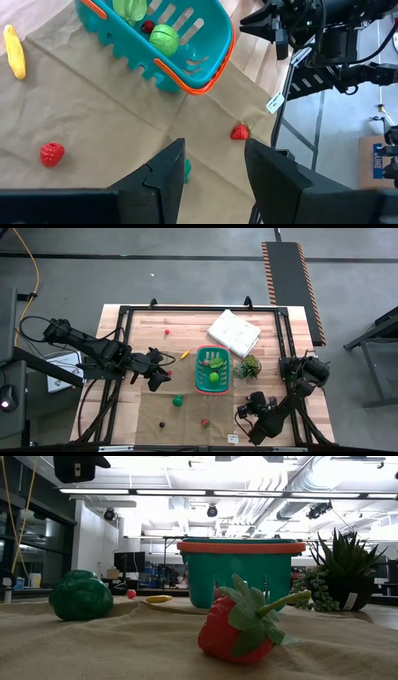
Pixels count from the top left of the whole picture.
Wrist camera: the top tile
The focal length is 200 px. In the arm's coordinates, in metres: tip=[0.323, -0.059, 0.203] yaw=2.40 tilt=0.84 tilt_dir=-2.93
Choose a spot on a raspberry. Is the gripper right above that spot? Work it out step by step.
Raspberry: pixel (52, 154)
Where the gripper would land: (125, 166)
Error right in the picture ≈ -0.086 m
Error up in the picture ≈ 0.009 m
Picture right, in the arm's axes = (cos(yaw), sin(yaw)) = (cos(2.40), sin(2.40)) = (-0.737, 0.675)
Picture up, in the arm's axes = (-sin(yaw), cos(yaw)) = (-0.675, -0.737)
Move = error right × picture right + error up × picture up = -0.086 × (-0.737, 0.675) + 0.009 × (-0.675, -0.737) = (0.057, -0.065) m
New position = tip + move = (0.323, -0.059) + (0.057, -0.065) = (0.380, -0.124) m
Length of the move = √(0.057² + (-0.065)²) = 0.086 m
Lined up (within 0.02 m)? 0.086 ≥ 0.02, so no
